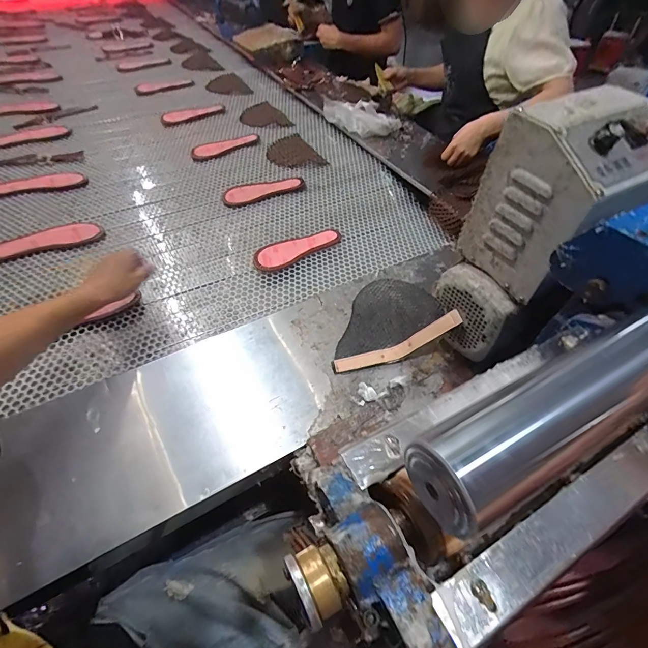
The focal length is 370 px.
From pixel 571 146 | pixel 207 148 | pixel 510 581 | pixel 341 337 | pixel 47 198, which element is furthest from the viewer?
pixel 207 148

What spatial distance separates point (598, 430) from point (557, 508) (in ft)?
0.213

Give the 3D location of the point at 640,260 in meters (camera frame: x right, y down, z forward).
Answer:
(0.269, -0.054, 0.312)

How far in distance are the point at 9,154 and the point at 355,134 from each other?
3.348 feet

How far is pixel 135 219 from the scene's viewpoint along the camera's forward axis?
0.921 m

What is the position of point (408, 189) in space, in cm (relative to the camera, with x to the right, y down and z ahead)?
(24.3, -38.7, 106.1)

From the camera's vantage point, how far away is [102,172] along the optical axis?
1.033 meters

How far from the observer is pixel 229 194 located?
978 mm

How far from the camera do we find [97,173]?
102.5 centimetres

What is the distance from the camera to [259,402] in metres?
0.581

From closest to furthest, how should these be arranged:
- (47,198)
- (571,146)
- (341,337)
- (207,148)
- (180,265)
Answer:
(571,146) < (341,337) < (180,265) < (47,198) < (207,148)

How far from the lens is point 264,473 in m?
0.522

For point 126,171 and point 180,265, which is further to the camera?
point 126,171

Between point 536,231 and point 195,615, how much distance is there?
25.68 inches

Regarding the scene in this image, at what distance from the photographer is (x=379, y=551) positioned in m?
0.214

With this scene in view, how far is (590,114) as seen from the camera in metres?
0.418

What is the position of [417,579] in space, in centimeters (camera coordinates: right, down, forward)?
(5.4, 14.7, 21.2)

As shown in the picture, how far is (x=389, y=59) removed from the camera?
148.4cm

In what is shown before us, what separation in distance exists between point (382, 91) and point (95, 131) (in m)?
0.981

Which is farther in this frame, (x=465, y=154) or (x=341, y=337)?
(x=465, y=154)

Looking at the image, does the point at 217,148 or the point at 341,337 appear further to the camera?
the point at 217,148

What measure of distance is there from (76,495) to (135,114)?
1.442 meters

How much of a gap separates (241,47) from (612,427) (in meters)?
1.846
